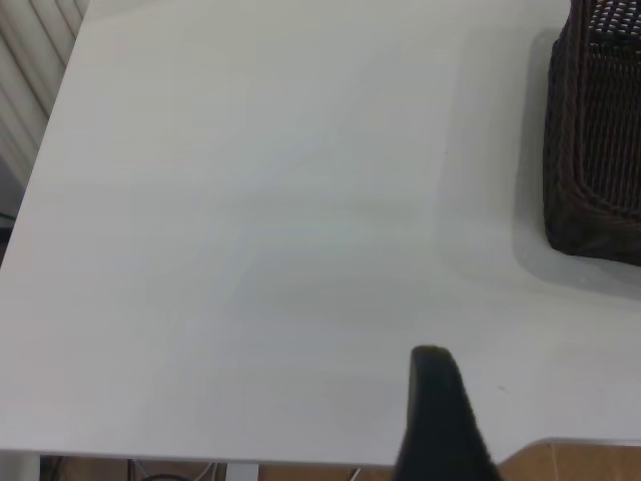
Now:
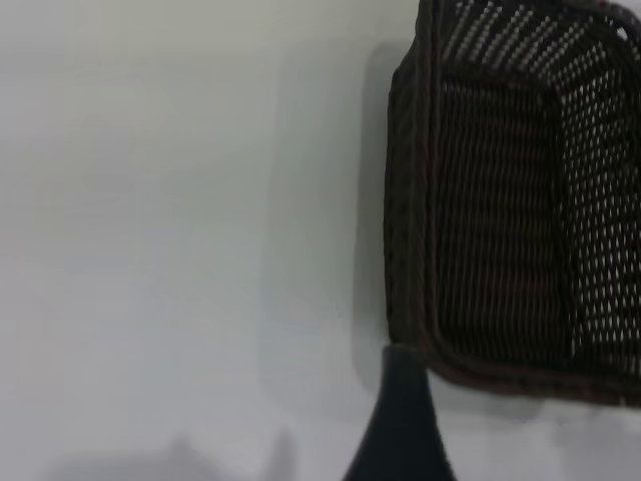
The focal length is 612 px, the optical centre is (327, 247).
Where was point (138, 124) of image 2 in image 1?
[351, 81]
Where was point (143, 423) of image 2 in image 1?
[347, 272]
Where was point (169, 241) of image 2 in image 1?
[370, 156]
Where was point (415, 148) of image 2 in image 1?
[568, 67]
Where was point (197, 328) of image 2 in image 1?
[388, 215]
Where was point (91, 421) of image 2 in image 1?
[311, 266]
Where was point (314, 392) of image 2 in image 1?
[479, 267]
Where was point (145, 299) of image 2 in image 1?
[351, 192]
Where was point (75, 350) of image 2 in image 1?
[302, 220]
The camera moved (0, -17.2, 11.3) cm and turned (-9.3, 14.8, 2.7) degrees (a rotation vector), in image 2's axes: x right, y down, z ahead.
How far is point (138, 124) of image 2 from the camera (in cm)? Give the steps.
Same point in image 1: (351, 81)
Lens distortion: small
With the camera's turn undone = (351, 81) rotated by (9.3, -14.8, -2.7) degrees = (176, -35)
Parallax in y = -35 - 124 = -159 px
Pixels from centre = -35 - 247 = -282 px
Depth = (focal length * move down - pixels from centre * move ahead) / parallax = (612 * (-17.2) - (-282) * 11.3) / (-159) = (-10526.4 - (-3186.6)) / (-159) = -7339.8 / (-159) = 46.2 cm
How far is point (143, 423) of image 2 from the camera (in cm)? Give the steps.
Same point in image 1: (347, 272)
Lens distortion: small
With the camera's turn undone = (347, 272) rotated by (9.3, -14.8, -2.7) degrees = (185, 174)
Parallax in y = 174 - 423 = -249 px
Pixels from centre = 174 - 247 = -73 px
Depth = (focal length * move down - pixels from centre * move ahead) / parallax = (612 * (-17.2) - (-73) * 11.3) / (-249) = (-10526.4 - (-824.9)) / (-249) = -9701.5 / (-249) = 39.0 cm
